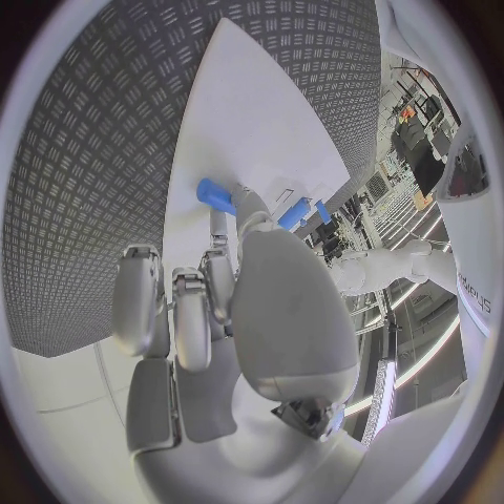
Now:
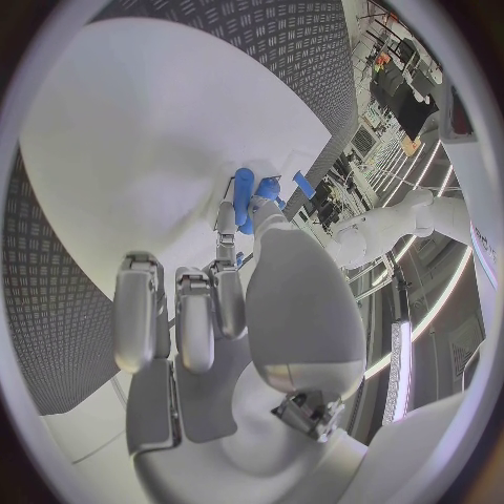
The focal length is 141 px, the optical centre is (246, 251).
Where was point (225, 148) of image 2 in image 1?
[287, 167]
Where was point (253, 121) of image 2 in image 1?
[307, 155]
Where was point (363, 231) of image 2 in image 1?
[364, 264]
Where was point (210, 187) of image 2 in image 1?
[269, 189]
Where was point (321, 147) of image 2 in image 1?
[340, 184]
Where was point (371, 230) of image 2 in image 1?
[371, 266]
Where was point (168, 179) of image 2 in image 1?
[254, 171]
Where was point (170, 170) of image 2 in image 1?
[258, 167]
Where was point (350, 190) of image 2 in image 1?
[357, 229]
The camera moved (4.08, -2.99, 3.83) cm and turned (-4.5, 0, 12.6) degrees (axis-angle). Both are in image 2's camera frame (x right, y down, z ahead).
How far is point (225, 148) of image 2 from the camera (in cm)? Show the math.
Match in image 1: (287, 167)
Lens distortion: too large to triangulate
Depth ≈ 9.0 cm
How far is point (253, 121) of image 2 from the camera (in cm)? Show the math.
Match in image 1: (307, 155)
Lens distortion: too large to triangulate
Depth ≈ 8.9 cm
